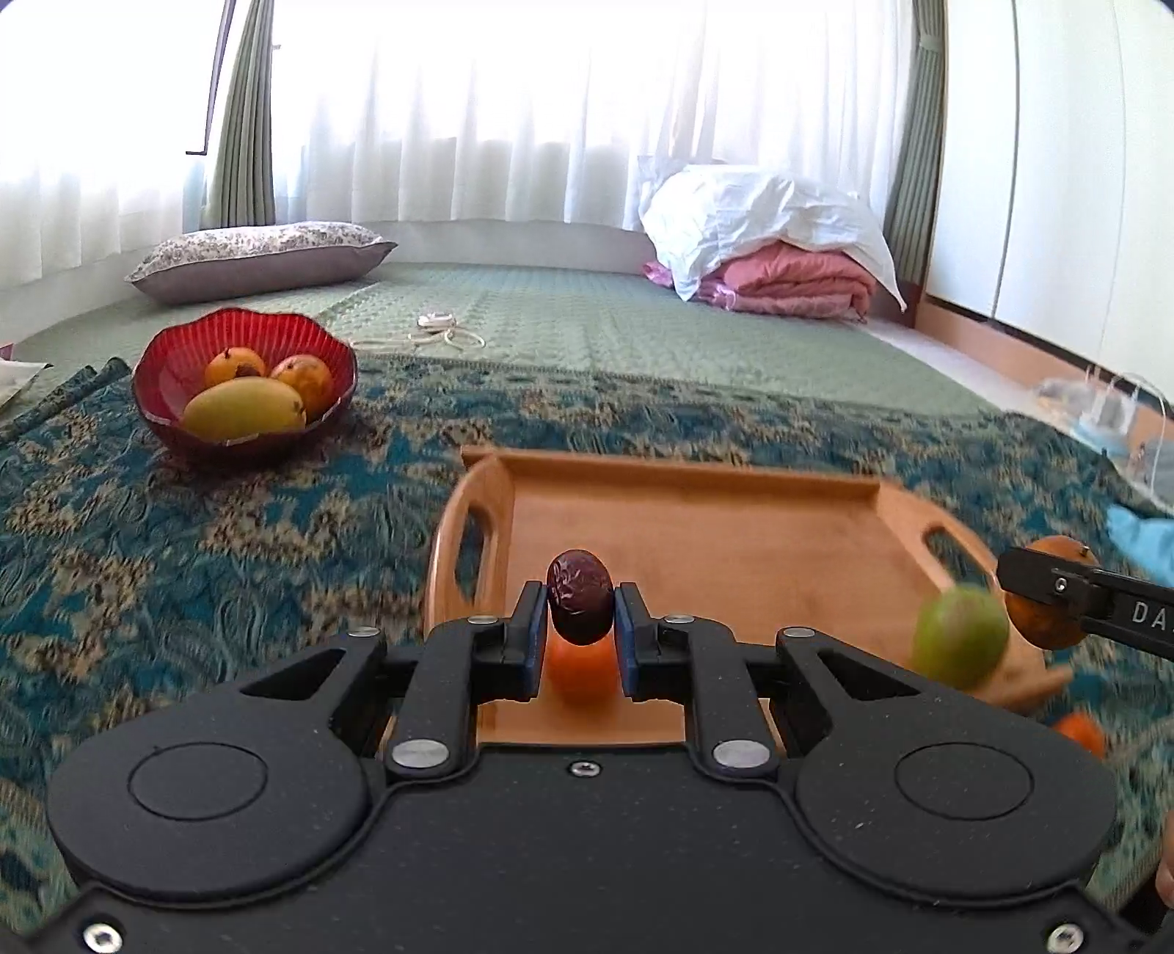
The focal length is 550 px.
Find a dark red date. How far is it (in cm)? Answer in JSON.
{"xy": [580, 595], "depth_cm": 14.3}
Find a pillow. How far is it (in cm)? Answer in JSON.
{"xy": [257, 250], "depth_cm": 105.0}
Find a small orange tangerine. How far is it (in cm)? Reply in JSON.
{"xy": [582, 672], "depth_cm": 22.1}
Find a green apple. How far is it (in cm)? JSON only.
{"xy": [960, 637], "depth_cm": 22.0}
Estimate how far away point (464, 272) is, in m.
1.443
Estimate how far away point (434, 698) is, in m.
0.072
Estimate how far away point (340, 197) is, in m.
1.467
